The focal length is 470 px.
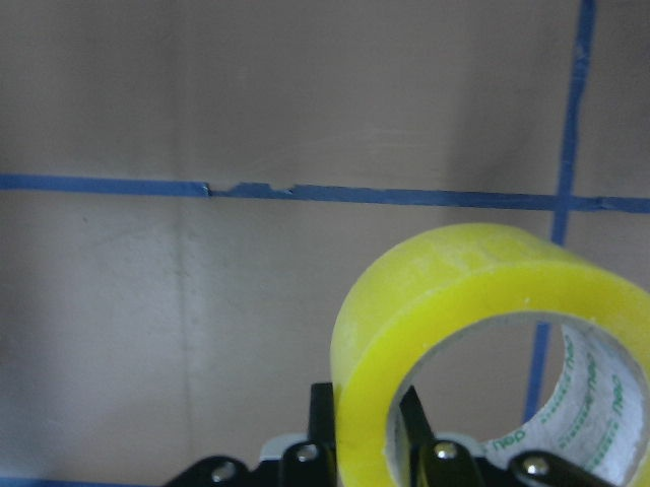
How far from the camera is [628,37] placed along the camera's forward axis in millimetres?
276

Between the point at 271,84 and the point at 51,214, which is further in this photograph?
the point at 51,214

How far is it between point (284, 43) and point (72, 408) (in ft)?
0.99

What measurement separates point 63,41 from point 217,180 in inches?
4.86

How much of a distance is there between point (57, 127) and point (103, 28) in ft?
0.22

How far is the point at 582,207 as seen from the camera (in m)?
0.30

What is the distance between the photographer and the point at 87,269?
320mm

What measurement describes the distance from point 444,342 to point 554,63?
22.6 centimetres

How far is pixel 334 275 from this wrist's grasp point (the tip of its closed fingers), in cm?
16.2

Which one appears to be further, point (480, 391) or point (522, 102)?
point (480, 391)

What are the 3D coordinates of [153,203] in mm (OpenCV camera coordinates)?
(-116, -24, 307)

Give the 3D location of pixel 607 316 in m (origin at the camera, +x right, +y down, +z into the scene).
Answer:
(0.076, 0.021, 0.128)

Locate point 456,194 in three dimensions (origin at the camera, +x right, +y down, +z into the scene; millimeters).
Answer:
(80, -30, 302)

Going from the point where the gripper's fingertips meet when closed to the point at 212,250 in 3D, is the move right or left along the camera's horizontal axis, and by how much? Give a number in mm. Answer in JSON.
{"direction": "left", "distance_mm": 90}

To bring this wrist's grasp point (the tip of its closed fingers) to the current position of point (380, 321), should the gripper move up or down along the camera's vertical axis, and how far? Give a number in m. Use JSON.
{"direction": "up", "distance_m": 0.037}

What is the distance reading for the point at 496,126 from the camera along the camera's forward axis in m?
0.29

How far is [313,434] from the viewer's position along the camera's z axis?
0.407ft

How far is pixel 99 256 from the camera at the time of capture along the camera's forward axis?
0.32 meters

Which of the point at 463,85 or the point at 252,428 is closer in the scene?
the point at 463,85

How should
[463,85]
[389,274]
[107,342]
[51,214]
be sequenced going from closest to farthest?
[389,274]
[463,85]
[51,214]
[107,342]

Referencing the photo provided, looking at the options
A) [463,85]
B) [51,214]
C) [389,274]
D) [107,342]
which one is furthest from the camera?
[107,342]

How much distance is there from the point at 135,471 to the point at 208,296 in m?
0.16

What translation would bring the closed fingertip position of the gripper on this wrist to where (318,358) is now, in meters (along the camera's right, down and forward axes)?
(-0.020, 0.024, 0.173)

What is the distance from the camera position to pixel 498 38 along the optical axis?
0.912ft

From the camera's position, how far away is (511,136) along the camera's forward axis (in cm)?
29.2

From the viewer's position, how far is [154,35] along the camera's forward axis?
28.2 cm

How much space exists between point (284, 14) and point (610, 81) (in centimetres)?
20.0
